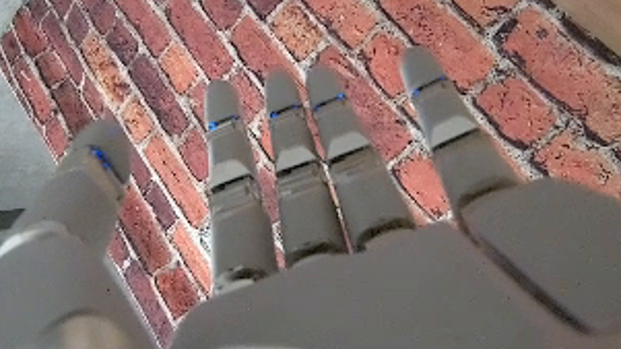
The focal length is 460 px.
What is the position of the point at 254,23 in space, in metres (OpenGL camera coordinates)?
(-0.097, 0.234, -0.757)

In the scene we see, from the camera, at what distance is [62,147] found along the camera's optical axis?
3.119ft

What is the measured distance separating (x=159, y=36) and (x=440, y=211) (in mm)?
573

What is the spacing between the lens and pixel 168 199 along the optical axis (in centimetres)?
84.9

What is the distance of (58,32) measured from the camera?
0.955m

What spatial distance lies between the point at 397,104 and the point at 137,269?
558 millimetres

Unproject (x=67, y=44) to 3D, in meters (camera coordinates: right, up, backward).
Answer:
(-0.546, 0.267, -0.946)

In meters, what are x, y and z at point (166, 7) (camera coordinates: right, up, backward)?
(-0.277, 0.292, -0.828)

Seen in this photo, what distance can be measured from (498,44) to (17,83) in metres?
1.023

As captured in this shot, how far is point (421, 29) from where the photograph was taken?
2.174 ft

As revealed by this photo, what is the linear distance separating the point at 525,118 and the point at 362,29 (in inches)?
9.56

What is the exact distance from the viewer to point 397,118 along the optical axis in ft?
2.220

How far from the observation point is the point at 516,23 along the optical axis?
62.5cm

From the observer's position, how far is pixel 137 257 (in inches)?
33.99

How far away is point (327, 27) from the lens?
71.1 cm

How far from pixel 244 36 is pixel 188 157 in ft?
0.742

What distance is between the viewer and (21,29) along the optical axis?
101.2cm
